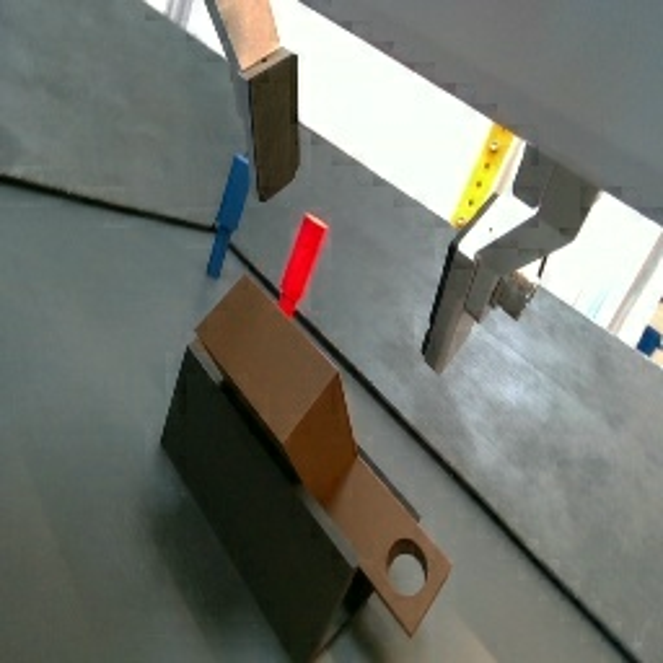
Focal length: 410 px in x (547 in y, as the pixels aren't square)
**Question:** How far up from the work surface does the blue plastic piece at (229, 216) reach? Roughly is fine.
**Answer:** 95 millimetres

